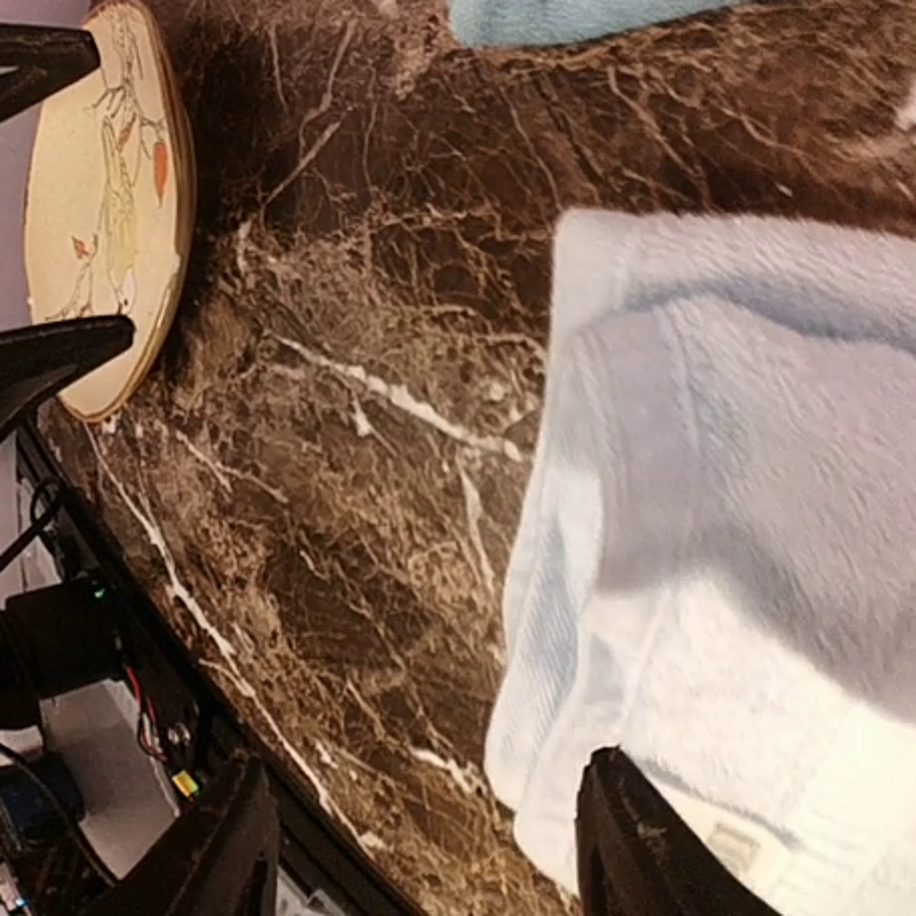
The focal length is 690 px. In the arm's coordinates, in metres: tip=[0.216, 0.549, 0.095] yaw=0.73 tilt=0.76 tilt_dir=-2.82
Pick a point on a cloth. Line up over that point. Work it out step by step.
Cloth: pixel (816, 382)
Going straight down, the gripper lands at: (654, 609)
Offset right in the picture ≈ 0.036 m
Offset up in the picture ≈ 0.057 m
Picture right, in the arm's axes = (cos(yaw), sin(yaw)) = (cos(0.73), sin(0.73)) = (0.745, 0.667)
Picture up, in the arm's axes = (-sin(yaw), cos(yaw)) = (-0.667, 0.745)
Move = offset right × picture right + offset up × picture up = 0.036 × (0.745, 0.667) + 0.057 × (-0.667, 0.745) = (-0.011, 0.066) m
Goal = tip + move = (0.216, 0.549) + (-0.011, 0.066) = (0.205, 0.615) m
Length of the move = √((-0.011)² + 0.066²) = 0.067 m
Lined up before the move (within 0.02 m)? 0.067 ≥ 0.02, so no
